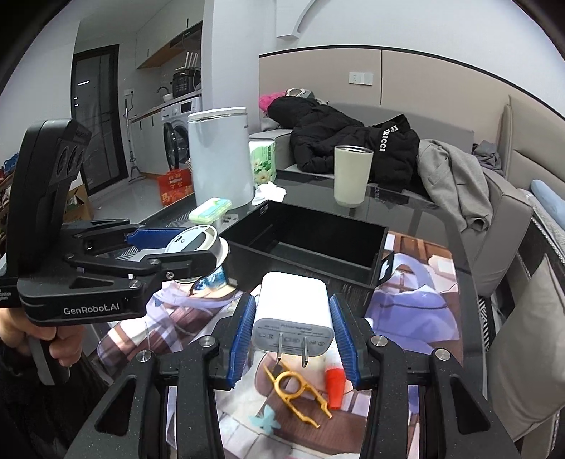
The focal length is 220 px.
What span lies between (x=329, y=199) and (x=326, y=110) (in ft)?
2.88

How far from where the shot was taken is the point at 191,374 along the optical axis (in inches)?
2.14

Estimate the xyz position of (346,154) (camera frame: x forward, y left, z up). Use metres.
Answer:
(0.417, -0.128, 0.156)

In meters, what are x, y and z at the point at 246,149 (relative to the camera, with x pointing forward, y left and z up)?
(0.461, 0.081, 0.178)

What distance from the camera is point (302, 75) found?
1.41m

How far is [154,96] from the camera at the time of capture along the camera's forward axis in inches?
90.10

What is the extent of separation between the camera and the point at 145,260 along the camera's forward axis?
11.4cm

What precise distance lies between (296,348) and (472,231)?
89.1 cm

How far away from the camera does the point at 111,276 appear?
97mm

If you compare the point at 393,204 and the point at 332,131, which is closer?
the point at 393,204

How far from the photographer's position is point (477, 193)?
60.2 centimetres

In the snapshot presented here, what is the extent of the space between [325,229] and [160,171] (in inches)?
100.86

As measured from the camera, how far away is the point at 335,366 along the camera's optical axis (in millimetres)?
161

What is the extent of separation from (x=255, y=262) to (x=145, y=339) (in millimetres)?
163

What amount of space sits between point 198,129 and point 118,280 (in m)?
0.39

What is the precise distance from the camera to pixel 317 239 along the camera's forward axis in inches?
11.75

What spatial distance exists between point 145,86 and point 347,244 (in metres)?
3.42

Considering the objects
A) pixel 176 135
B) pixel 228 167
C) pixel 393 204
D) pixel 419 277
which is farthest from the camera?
pixel 176 135

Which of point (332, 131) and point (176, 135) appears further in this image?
point (176, 135)

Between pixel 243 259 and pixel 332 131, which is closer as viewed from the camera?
pixel 243 259

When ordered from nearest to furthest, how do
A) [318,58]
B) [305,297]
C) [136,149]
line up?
[305,297]
[318,58]
[136,149]

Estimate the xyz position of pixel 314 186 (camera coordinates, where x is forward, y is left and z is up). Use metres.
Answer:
(0.600, -0.089, 0.119)

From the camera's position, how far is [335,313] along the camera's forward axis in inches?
4.03
